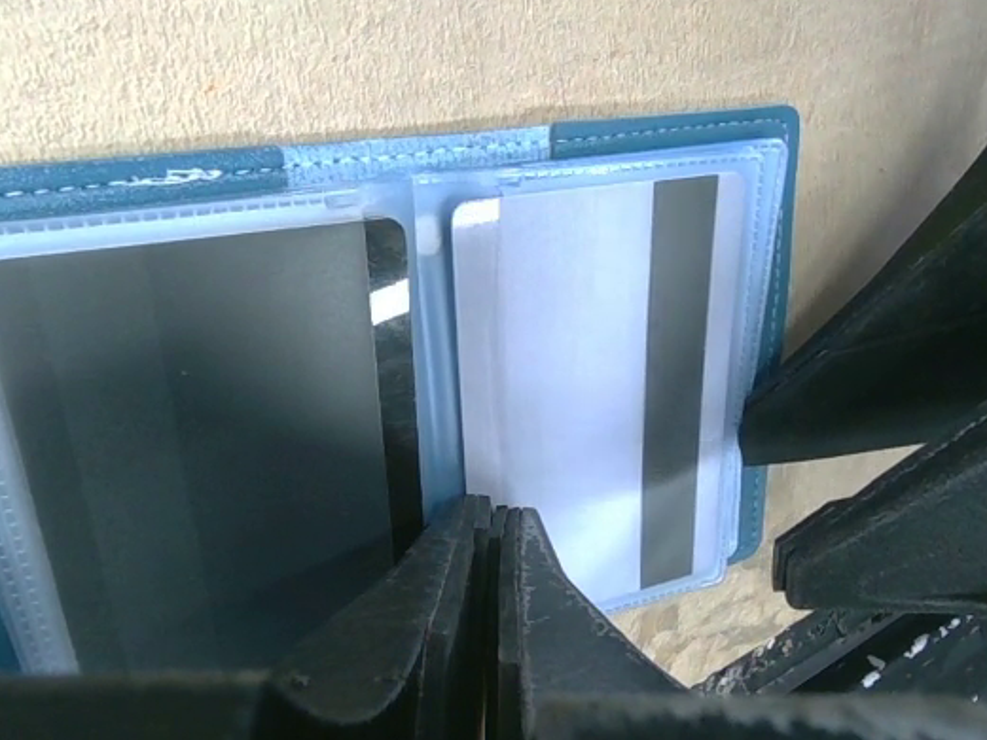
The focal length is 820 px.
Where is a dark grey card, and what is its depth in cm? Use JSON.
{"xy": [201, 371], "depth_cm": 11.3}
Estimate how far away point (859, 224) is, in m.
0.183
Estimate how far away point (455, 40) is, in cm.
12.6
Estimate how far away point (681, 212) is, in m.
0.148
